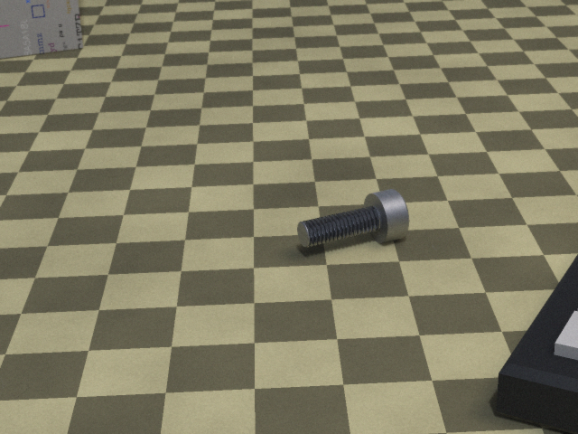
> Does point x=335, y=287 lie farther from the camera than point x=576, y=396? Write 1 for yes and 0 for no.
1
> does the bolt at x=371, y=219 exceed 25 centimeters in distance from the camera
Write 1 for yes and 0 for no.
1
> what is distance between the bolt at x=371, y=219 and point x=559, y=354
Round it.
9 centimeters.
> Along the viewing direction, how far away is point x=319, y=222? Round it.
32 centimeters.
